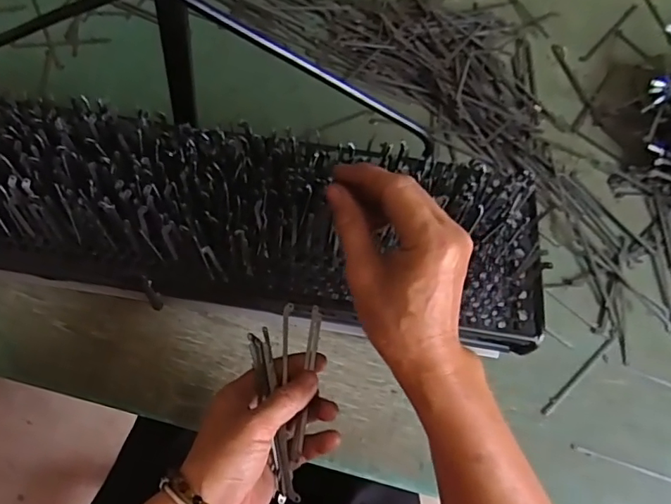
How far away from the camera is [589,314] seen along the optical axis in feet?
1.772

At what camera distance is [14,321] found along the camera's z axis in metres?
0.418

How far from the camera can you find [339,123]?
1.889 feet

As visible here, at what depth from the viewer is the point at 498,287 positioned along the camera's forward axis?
0.442 metres

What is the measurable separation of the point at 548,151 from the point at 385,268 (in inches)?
14.52

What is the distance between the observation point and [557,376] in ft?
1.678

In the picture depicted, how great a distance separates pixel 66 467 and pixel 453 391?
0.914 metres

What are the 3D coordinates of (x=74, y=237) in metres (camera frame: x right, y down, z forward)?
(-0.205, -0.012, 0.368)

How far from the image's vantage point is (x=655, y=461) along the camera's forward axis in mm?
504

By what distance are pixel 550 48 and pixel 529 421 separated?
0.416 metres

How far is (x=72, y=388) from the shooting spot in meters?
0.406

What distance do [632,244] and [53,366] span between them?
0.568 metres

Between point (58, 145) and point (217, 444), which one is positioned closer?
point (217, 444)

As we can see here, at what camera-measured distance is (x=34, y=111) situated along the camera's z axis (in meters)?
0.365

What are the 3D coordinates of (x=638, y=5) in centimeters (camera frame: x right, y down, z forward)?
(33.9, -28.4, 70.0)

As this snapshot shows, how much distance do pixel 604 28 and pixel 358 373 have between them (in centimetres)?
50.3

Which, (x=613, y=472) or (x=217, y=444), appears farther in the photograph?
(x=613, y=472)

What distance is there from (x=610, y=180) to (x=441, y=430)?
0.407m

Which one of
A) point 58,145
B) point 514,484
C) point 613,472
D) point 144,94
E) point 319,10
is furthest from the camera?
point 319,10

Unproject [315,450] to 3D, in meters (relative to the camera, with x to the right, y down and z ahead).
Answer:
(-0.016, 0.136, 0.346)

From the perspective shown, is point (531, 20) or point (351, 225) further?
point (531, 20)

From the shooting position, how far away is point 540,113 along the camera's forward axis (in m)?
0.617

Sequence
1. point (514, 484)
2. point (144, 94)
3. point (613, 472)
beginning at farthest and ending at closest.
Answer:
point (144, 94) → point (613, 472) → point (514, 484)
